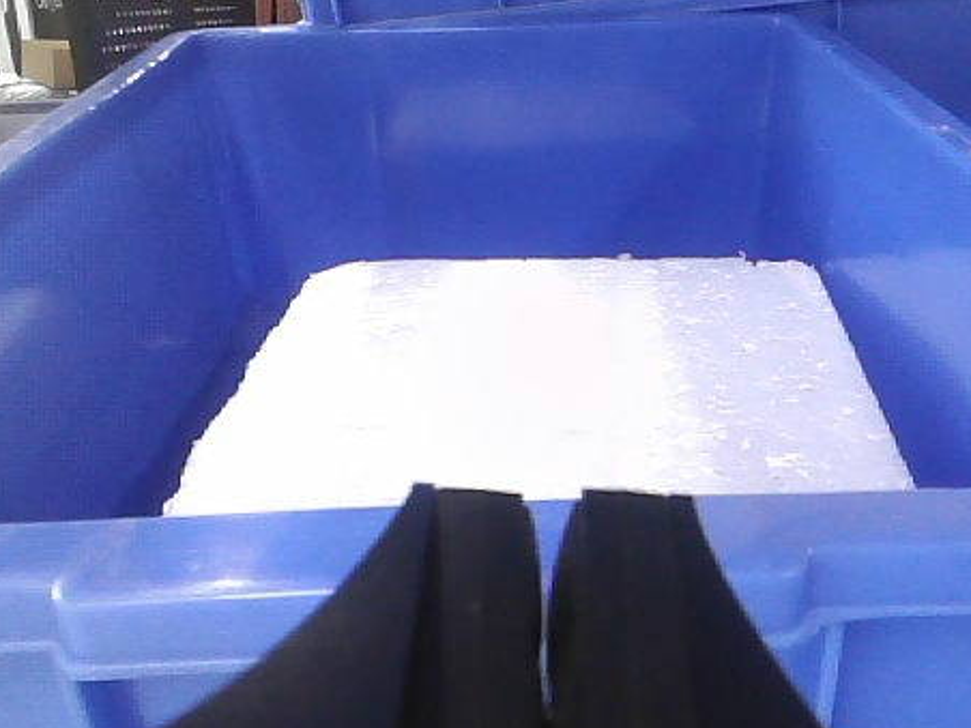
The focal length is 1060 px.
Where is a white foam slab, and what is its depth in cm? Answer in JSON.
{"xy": [542, 379], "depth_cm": 40.8}
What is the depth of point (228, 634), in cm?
16.8
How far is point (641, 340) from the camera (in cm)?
43.5
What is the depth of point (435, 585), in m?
0.10
